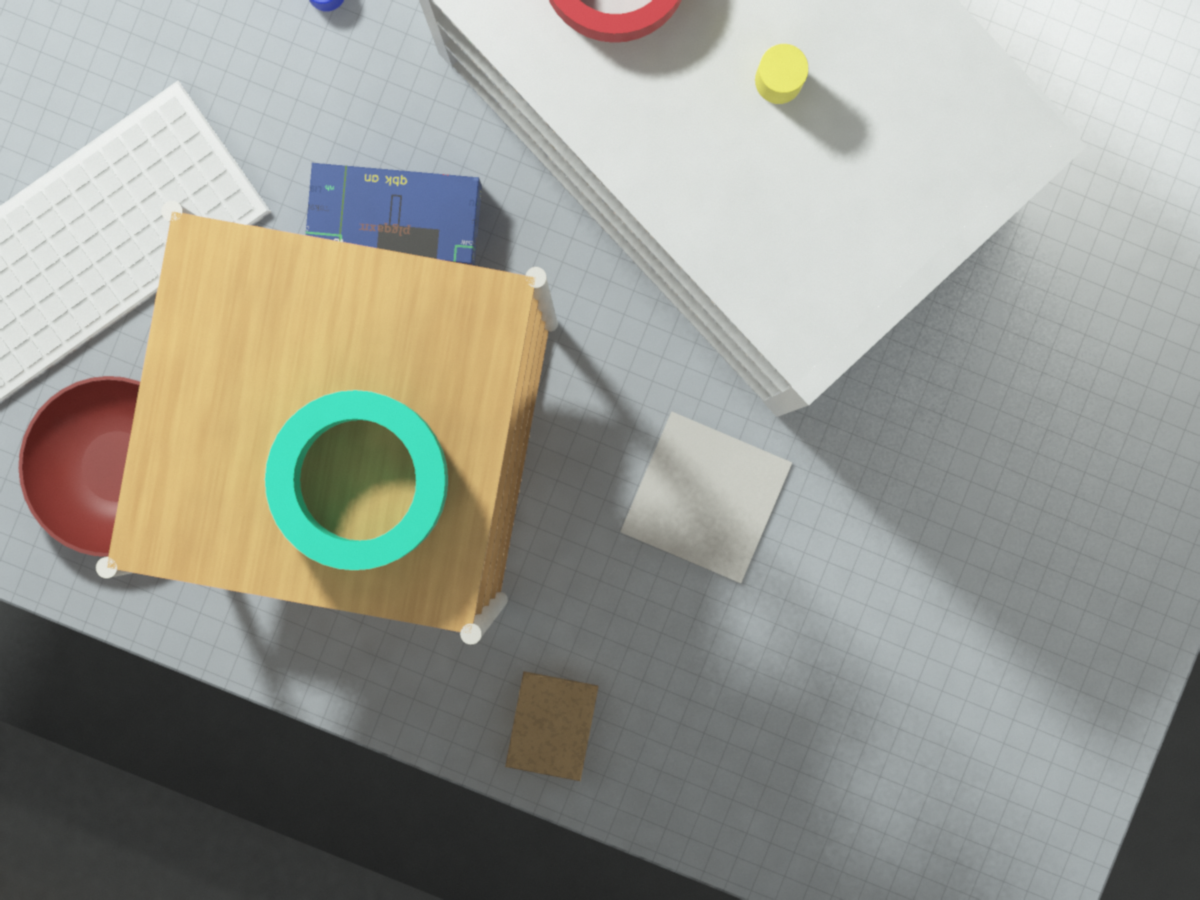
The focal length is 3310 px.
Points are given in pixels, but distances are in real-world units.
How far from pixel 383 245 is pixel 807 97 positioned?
1.553ft

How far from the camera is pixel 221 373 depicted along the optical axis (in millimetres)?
2094

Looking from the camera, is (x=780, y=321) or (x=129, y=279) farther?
(x=129, y=279)

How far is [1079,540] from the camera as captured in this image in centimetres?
270.4

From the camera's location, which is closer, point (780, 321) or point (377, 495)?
point (377, 495)

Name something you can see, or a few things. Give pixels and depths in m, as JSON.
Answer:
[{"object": "tile", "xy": [706, 497], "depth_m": 2.699}, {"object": "cylinder", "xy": [781, 73], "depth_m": 2.225}]

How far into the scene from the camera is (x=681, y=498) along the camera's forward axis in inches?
106.26

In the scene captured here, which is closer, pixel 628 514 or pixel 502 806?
pixel 628 514

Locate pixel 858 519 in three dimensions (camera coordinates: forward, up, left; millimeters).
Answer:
(2704, -57, -211)

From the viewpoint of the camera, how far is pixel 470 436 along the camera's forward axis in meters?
2.094

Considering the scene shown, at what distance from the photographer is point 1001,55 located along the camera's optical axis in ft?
7.525

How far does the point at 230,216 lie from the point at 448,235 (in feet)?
0.616

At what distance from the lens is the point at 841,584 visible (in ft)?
8.869

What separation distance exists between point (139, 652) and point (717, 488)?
1.607 ft

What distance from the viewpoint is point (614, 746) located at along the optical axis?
8.864 feet

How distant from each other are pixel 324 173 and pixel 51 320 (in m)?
0.258

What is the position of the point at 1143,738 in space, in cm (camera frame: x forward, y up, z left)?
(270.2, -23.5, -44.3)

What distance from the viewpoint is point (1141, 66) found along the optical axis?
270.8 centimetres
